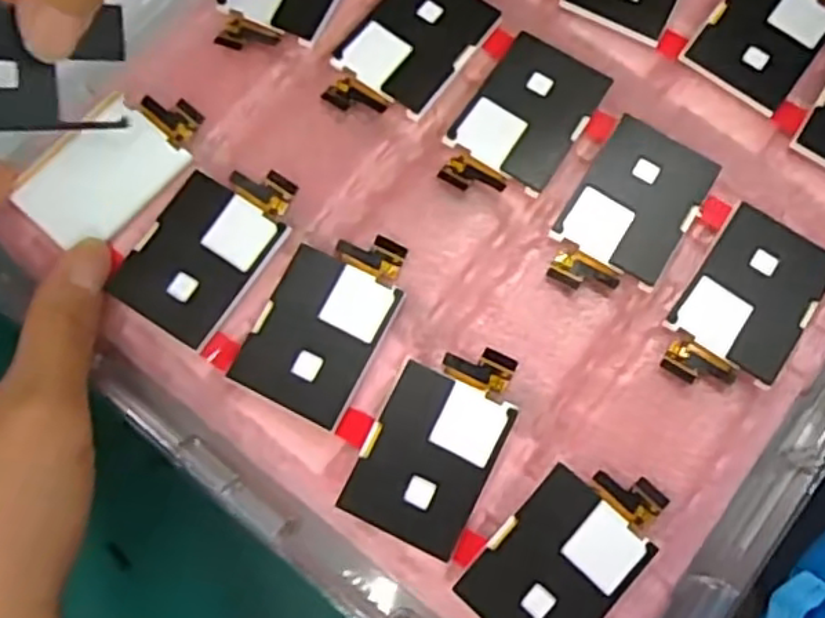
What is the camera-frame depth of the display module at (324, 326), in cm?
22.7
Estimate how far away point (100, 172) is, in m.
0.240
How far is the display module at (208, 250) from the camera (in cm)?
23.4
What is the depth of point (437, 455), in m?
0.216
